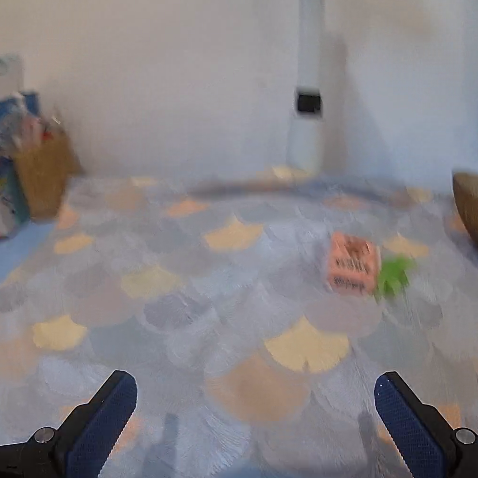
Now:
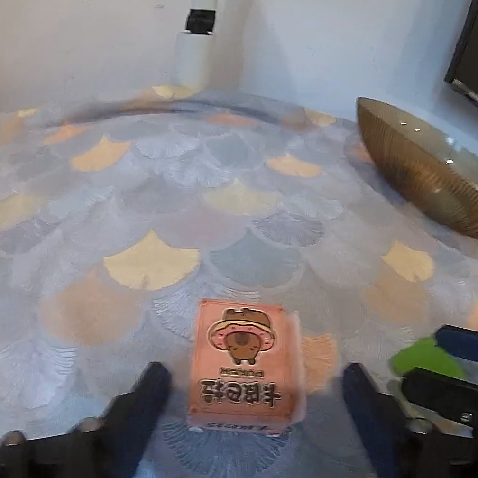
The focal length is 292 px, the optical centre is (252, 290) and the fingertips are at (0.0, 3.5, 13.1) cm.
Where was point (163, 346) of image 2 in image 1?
[331, 423]
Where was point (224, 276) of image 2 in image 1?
[372, 360]
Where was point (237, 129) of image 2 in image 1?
[356, 214]
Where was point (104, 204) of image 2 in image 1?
[252, 288]
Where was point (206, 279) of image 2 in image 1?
[358, 363]
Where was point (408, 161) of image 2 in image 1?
out of view
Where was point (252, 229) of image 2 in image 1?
[386, 315]
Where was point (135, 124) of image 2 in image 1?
[261, 206]
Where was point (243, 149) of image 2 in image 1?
[365, 234]
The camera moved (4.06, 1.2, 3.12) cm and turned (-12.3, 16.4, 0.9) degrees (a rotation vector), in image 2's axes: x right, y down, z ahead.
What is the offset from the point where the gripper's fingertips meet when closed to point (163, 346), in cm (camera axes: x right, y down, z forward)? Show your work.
Match in image 1: (331, 423)
Lens distortion: too large to triangulate
Estimated depth ≈ 13.0 cm
Right of the camera ≈ -4.2 cm
Down from the camera ≈ 2.6 cm
From the fingertips = (right, down, depth) - fingertips = (-4.2, 2.6, 13.0) - (0.0, 3.5, 13.1) = (-4.2, -0.9, -0.1) cm
Is that point where the fingertips would close? maybe
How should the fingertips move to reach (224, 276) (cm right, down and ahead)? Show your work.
Match in image 1: (372, 360)
Lens distortion: too large to triangulate
Estimated depth ≈ 16.3 cm
Right of the camera = (x - centre x) · depth / focal length = (224 - 252) · 16.3 / 292 = -1.6 cm
Down from the camera = (y - centre y) · depth / focal length = (276 - 290) · 16.3 / 292 = -0.8 cm
From the fingertips = (right, down, depth) - fingertips = (-1.6, -0.8, 16.3) - (0.0, 3.5, 13.1) = (-1.6, -4.3, 3.2) cm
Is that point where the fingertips would close? no
